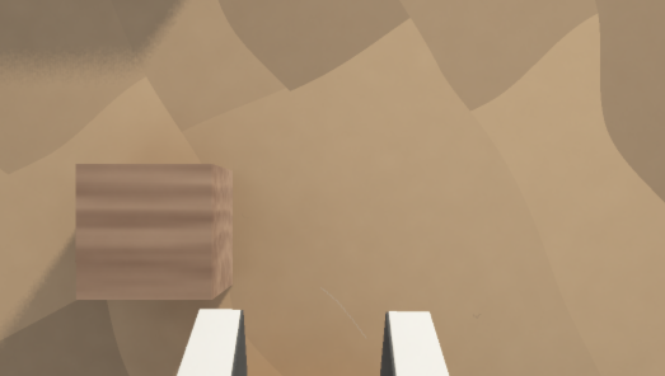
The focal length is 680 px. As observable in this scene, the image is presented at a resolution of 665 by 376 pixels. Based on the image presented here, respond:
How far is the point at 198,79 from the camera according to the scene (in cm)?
19.5

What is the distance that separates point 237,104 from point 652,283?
0.128 metres

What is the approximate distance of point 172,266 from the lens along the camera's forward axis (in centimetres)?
16.1

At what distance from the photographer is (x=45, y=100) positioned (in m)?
0.195

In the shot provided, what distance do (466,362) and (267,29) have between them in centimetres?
11.0

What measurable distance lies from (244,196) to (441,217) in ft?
0.184

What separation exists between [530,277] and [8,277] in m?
0.148

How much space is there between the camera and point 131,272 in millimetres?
161

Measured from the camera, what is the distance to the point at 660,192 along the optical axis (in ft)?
0.632

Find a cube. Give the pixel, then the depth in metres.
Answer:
(153, 231), 0.161 metres

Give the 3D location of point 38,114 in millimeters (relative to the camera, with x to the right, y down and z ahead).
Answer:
(-84, -21, 195)

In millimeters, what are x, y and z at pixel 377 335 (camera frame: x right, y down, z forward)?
(13, 42, 192)

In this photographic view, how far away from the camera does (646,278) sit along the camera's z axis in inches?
7.55

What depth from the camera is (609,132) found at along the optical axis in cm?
19.3

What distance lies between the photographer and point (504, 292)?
192mm
